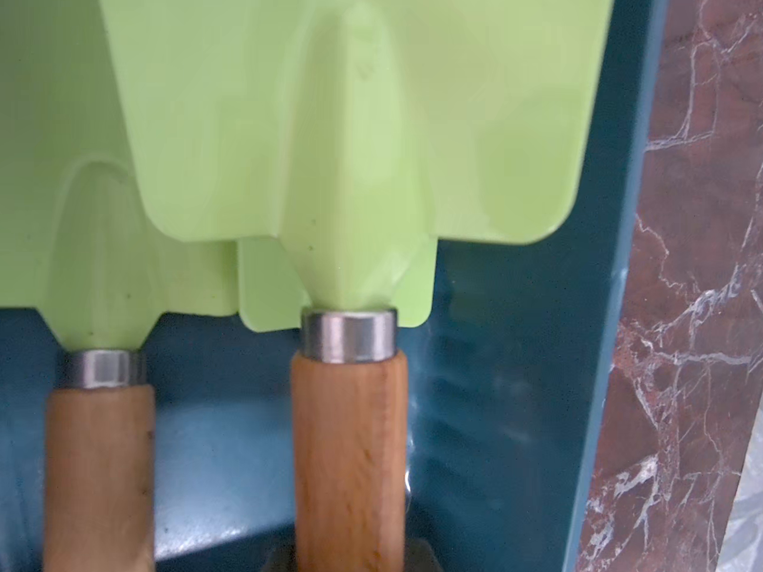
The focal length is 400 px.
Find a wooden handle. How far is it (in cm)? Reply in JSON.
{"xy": [339, 557], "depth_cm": 6.5}
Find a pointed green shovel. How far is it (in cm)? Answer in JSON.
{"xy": [10, 202], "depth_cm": 8.4}
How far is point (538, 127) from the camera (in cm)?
6.5
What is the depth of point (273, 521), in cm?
14.0
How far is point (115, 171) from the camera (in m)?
0.092
